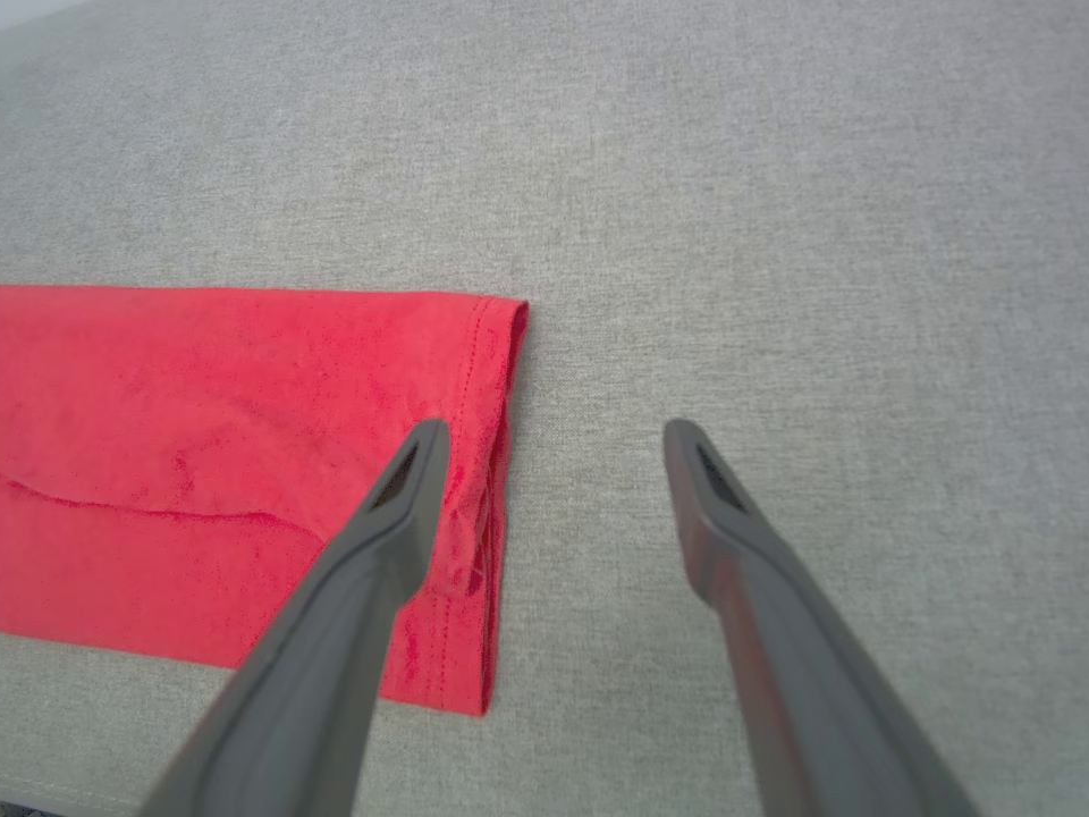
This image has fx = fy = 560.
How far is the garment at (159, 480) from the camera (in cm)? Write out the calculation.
Real size ≈ 14.7 cm
Edge pixels: (143, 654), (177, 288)
Size in the image = sqrt((177 - 143)^2 + (654 - 288)^2) = 368 px
Distance = focal length * real size / size in the image = 560 * 14.7 / 368 = 22.4 cm
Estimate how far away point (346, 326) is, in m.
0.214
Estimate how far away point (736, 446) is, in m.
0.187
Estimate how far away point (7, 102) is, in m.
0.346
